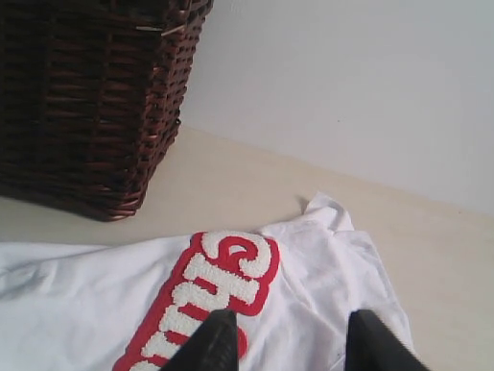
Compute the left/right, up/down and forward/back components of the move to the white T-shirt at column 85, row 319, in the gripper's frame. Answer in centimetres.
15.5 cm to the left, 13.1 cm down, 21.3 cm forward
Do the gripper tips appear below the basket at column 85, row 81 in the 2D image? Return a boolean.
true
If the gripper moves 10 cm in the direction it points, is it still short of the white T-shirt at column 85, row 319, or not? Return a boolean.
true
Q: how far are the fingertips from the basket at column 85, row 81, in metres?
around 0.359 m
